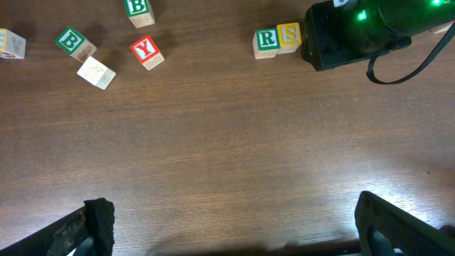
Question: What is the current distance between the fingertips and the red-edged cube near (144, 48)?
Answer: ~27.8 centimeters.

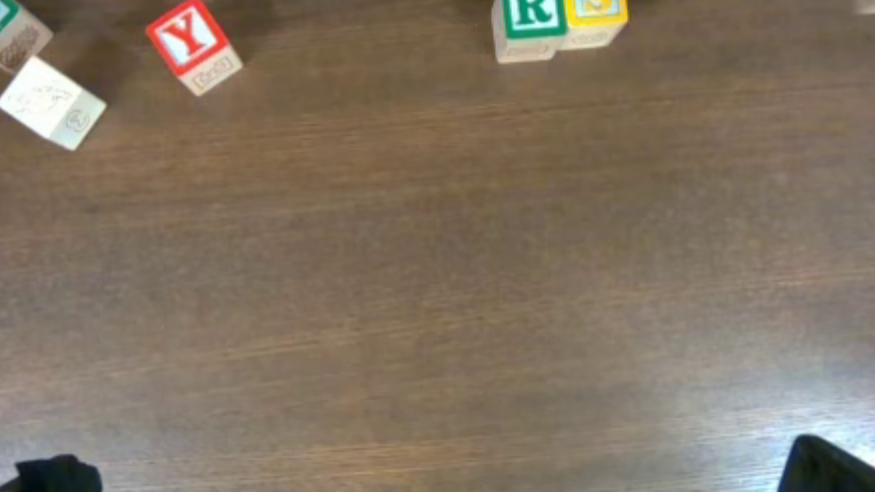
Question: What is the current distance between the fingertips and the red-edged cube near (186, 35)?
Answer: ~27.8 centimeters.

